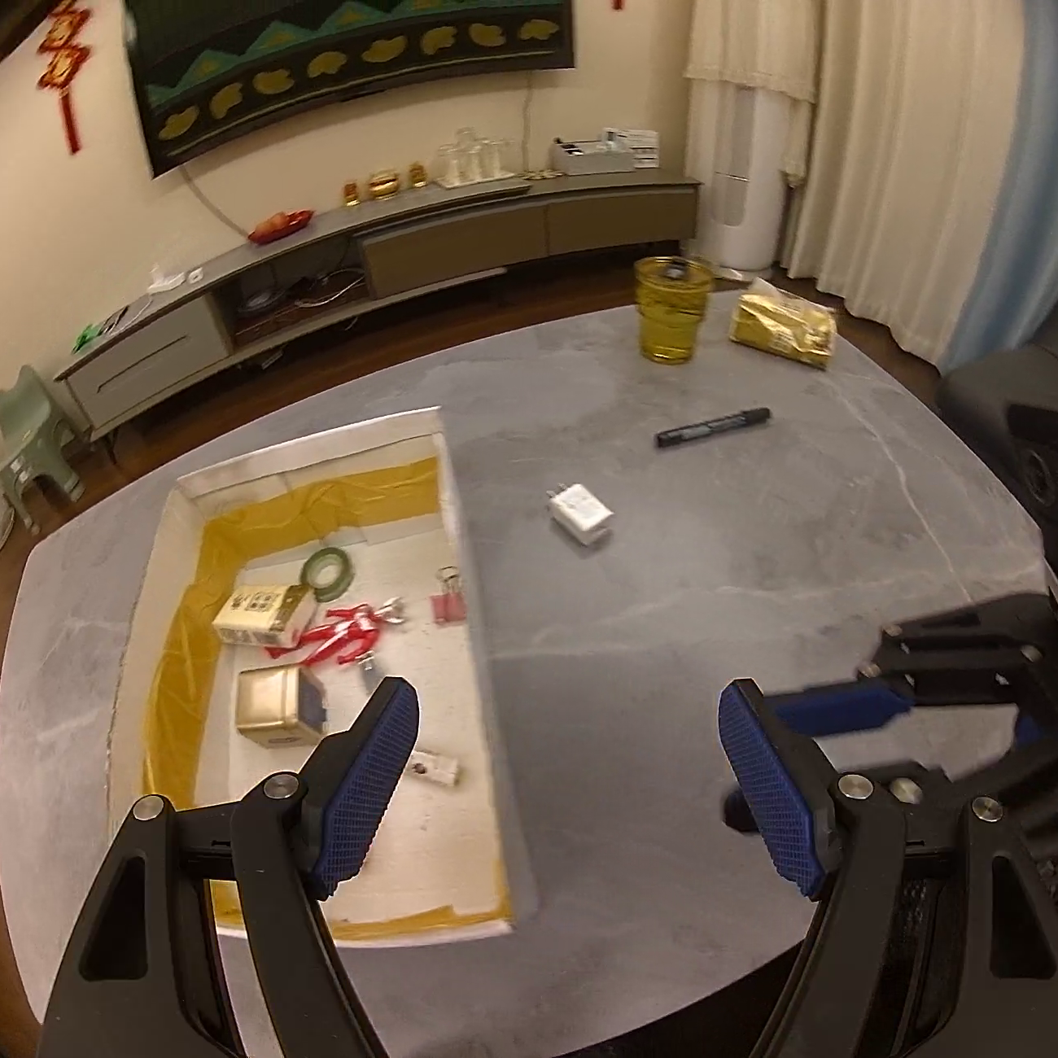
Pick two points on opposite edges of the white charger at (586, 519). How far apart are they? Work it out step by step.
Real span: about 5.2 cm
Edges: (556, 491), (604, 535)
Span in pixels = sqrt((604 - 556)^2 + (535 - 491)^2) = 65 px
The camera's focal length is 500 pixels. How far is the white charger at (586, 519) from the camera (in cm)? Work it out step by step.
Depth = focal length * real span / span in pixels = 500 * 5.2 / 65 = 40.0 cm
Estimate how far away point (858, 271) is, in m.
1.436
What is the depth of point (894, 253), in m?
1.256
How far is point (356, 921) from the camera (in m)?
0.231
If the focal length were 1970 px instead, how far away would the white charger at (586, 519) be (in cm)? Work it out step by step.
Depth = focal length * real span / span in pixels = 1970 * 5.2 / 65 = 157.6 cm
